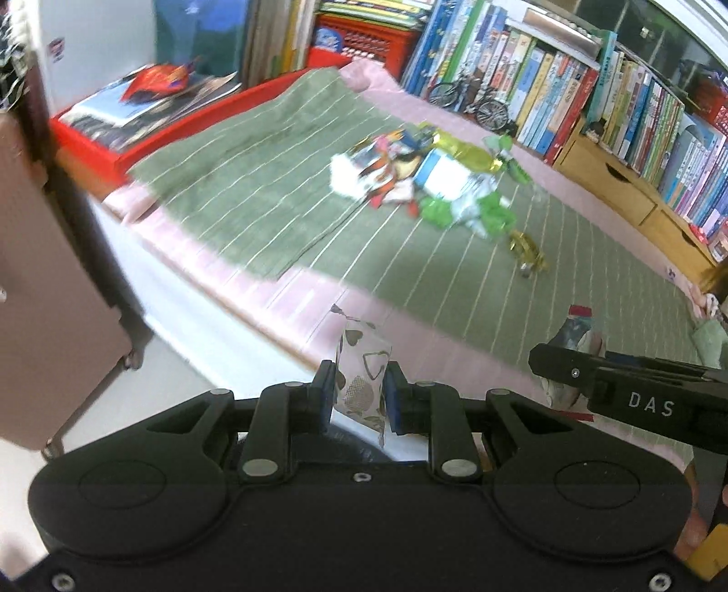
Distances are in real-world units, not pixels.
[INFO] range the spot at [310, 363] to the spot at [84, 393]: 833 millimeters
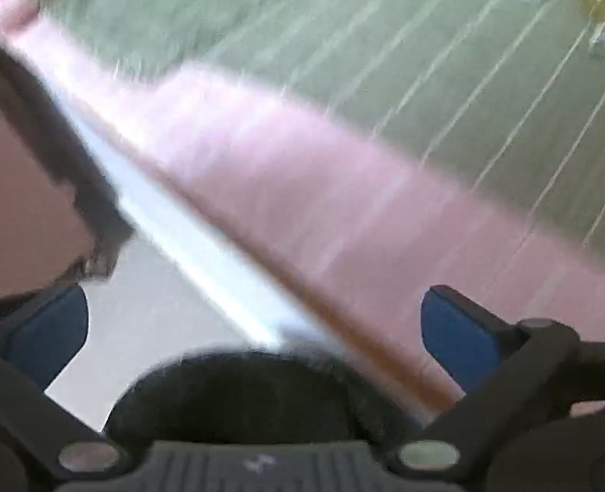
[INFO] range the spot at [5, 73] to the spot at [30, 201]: 213 millimeters
